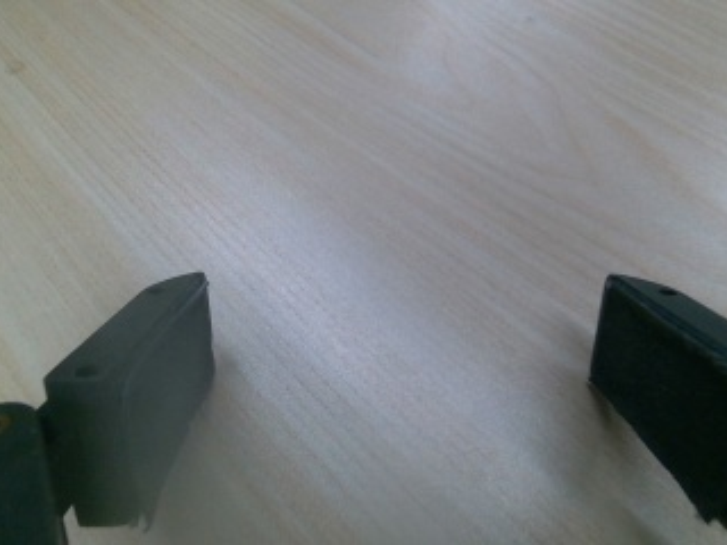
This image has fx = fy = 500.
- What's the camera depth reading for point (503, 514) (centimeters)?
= 9.0
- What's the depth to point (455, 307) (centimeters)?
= 11.1
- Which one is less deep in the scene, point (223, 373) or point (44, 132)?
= point (223, 373)
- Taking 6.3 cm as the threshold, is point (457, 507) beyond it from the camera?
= Yes.
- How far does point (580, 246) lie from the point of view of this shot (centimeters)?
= 11.8
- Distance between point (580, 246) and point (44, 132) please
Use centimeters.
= 14.6
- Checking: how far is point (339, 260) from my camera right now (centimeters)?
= 11.6
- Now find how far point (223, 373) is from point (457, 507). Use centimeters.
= 5.3
